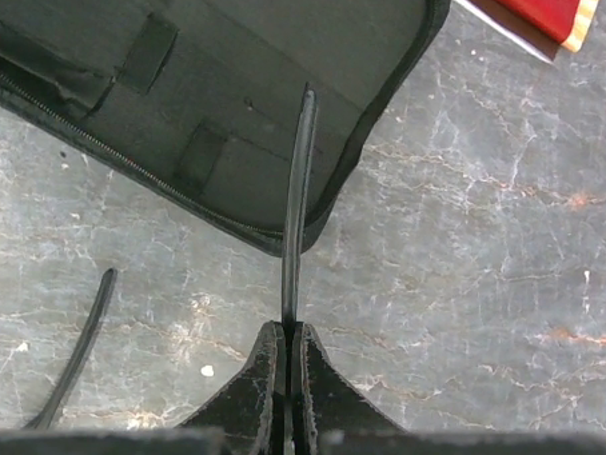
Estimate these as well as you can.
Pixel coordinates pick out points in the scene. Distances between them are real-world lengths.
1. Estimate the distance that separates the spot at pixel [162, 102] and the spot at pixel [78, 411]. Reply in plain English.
It comes to 17.2 centimetres.
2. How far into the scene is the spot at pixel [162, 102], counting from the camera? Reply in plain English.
It's 28.0 centimetres away.
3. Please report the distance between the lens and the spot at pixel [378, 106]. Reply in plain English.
Around 31.7 centimetres.
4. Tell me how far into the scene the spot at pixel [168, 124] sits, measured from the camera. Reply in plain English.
Approximately 27.9 centimetres.
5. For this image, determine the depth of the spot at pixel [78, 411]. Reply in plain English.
It's about 27.4 centimetres away.
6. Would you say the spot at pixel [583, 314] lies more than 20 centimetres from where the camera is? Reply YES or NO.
YES
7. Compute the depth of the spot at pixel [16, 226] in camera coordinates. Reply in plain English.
Maybe 26.5 centimetres.
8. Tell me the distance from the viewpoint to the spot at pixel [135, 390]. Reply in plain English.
Around 28.4 centimetres.
